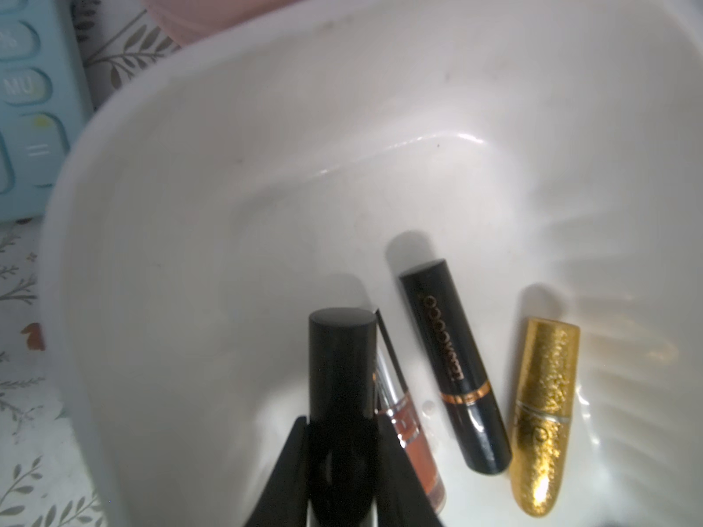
What's the depth to point (647, 289)? I need it in mm. The depth of point (647, 289) is 97 mm.
How far apart, point to point, are point (440, 384) and point (647, 289)? I need it in mm. A straight line from point (440, 384) to point (647, 289) would be 72 mm long.
Estimate the distance between the camera and point (611, 309). I need it in mm. Point (611, 309) lies at roughly 111 mm from the camera.
Judging from the image, how far is point (404, 32) from point (611, 309)? I need it in mm. A straight line from point (404, 32) to point (611, 309) would be 113 mm long.
Given point (581, 387) and point (404, 32), return the one closer to the camera. Point (581, 387) and point (404, 32) differ in depth, and the closer of them is point (404, 32).
Checking: how far is point (246, 363) from my camera right now? I need it in mm. The range from the camera to point (246, 363) is 121 mm.
